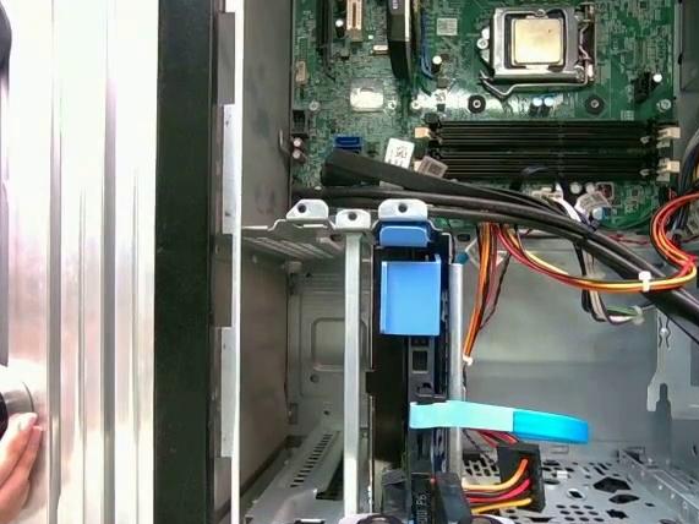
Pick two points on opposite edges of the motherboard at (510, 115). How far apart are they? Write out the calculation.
Actual span ≈ 24.7 cm
Edges: (293, 115), (675, 115)
Span in pixels = 675 - 293 = 382 px
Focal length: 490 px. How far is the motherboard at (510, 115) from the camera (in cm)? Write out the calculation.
Distance = focal length × actual span / span in pixels = 490 × 24.7 / 382 = 31.7 cm
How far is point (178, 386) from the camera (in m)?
0.159
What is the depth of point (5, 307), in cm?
34.5
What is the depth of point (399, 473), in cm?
17.8
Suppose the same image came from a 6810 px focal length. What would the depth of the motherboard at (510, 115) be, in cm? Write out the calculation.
Distance = focal length × actual span / span in pixels = 6810 × 24.7 / 382 = 440.3 cm
